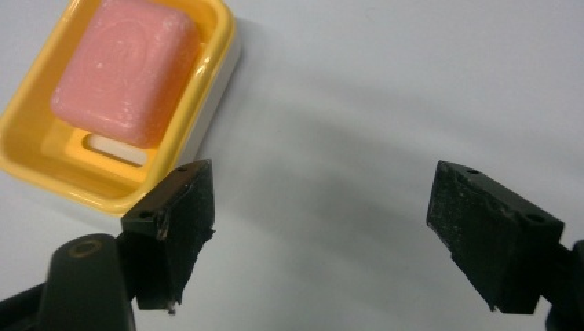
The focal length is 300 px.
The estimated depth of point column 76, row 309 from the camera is 4.8 cm.
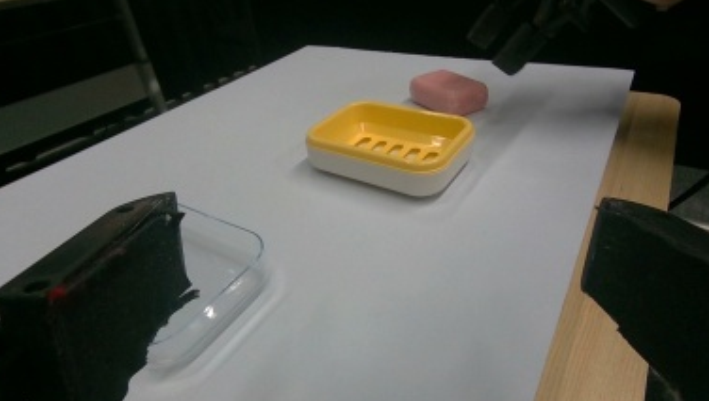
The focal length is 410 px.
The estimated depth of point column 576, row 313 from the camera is 23.0 cm.
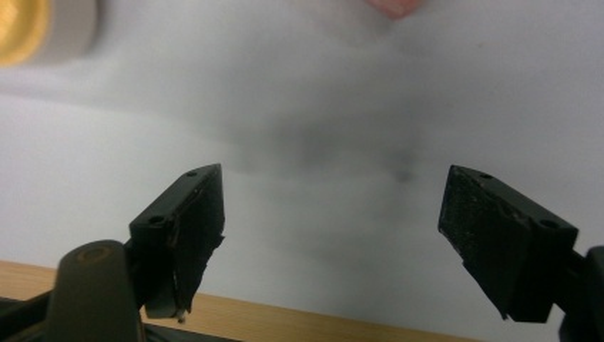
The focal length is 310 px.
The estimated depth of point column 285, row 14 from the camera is 11.2 cm.
